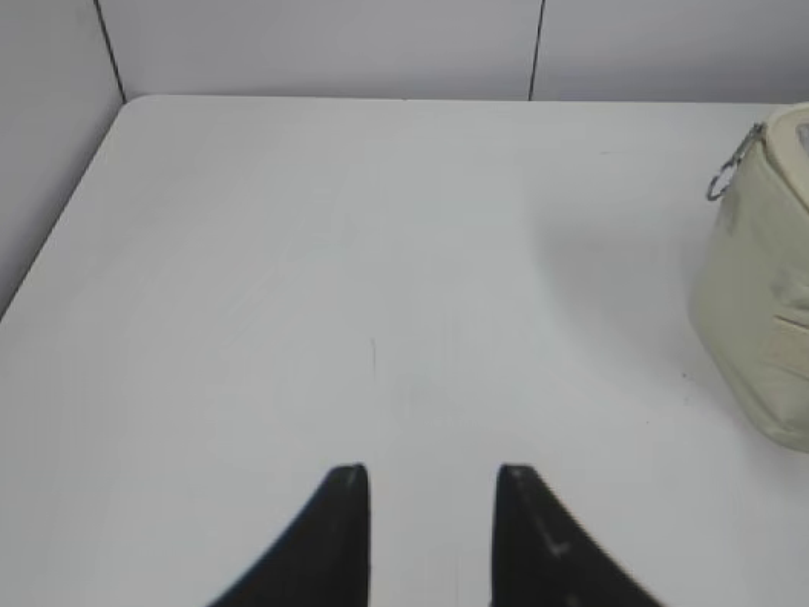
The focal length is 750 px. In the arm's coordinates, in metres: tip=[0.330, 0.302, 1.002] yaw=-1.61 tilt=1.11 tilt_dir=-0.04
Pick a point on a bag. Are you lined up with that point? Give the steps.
Bag: at (806, 305)
Going straight down, the gripper lands: below the image
Gap right in the image ≈ 0.184 m
Gap up in the image ≈ 0.194 m
Image right, in the arm's axes = (cos(yaw), sin(yaw)) = (cos(-1.61), sin(-1.61)) = (-0.039, -0.999)
Image up, in the arm's axes = (-sin(yaw), cos(yaw)) = (0.999, -0.039)
Move = gap right × image right + gap up × image up = 0.184 × (-0.039, -0.999) + 0.194 × (0.999, -0.039) = (0.187, -0.191) m
New position = tip + move = (0.330, 0.302) + (0.187, -0.191) = (0.517, 0.111) m
Distance to move = √(0.187² + (-0.191)²) = 0.267 m
Lined up (within 0.02 m)? 0.267 ≥ 0.02, so no
